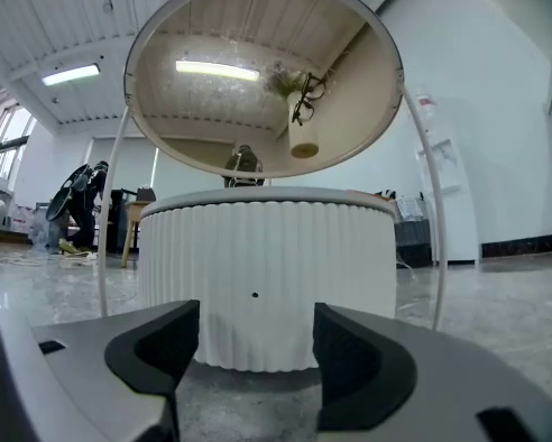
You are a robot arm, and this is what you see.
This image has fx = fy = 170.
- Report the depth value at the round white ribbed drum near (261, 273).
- Roughly 13.3 centimeters.
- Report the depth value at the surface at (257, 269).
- Roughly 13.3 centimeters.
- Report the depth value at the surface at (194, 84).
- Roughly 23.5 centimeters.
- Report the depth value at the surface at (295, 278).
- Roughly 13.4 centimeters.
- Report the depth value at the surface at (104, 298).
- Roughly 17.1 centimeters.
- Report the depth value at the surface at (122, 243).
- Roughly 213.0 centimeters.
